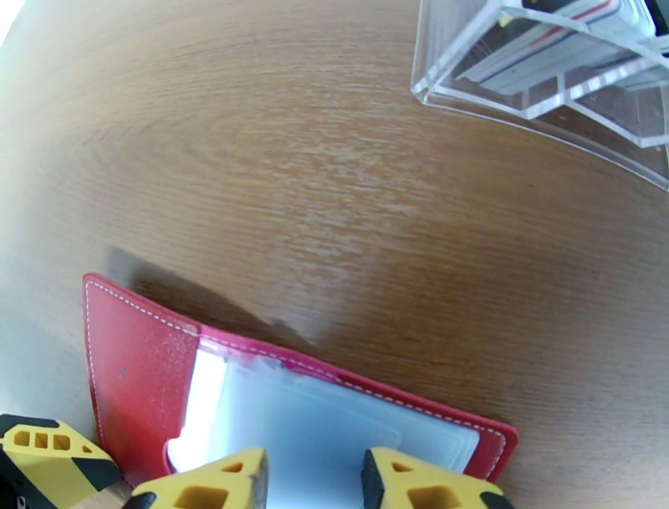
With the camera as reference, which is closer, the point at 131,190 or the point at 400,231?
the point at 400,231

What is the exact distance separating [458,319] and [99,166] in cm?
15.3

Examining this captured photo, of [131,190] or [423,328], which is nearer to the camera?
[423,328]

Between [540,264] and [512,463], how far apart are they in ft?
0.206

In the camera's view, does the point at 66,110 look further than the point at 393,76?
Yes

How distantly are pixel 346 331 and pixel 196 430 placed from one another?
5.9cm

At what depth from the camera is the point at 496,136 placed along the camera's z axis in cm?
8.5

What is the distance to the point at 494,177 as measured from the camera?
0.283 ft

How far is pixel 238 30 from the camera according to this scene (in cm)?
10.3

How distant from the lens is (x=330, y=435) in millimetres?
89

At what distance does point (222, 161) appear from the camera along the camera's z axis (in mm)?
107

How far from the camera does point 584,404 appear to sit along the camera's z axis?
0.081 meters

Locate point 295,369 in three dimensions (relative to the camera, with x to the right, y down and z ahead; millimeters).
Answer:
(-9, 25, 91)

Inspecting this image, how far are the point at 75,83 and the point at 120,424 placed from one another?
18.0 cm

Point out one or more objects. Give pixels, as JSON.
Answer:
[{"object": "clear rack", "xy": [467, 92]}]

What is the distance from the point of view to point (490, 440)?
0.279 feet

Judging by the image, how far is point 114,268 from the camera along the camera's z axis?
123 millimetres

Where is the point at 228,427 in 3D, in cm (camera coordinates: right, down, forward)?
(-3.0, 4.6, 9.7)
